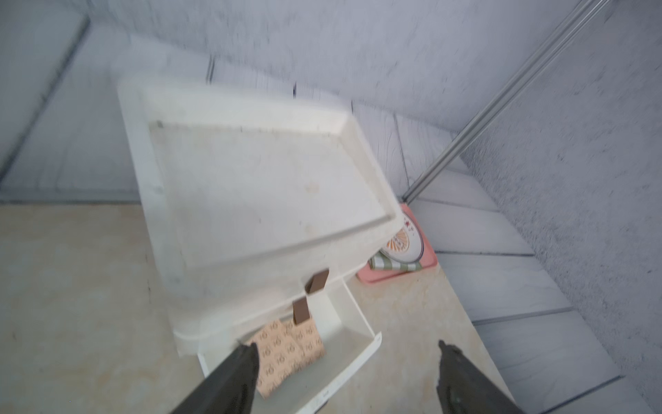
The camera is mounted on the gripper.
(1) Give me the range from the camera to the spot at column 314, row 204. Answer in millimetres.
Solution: about 252 millimeters
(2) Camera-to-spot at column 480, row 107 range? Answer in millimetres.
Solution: about 640 millimeters
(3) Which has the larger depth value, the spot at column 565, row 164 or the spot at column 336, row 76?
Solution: the spot at column 565, row 164
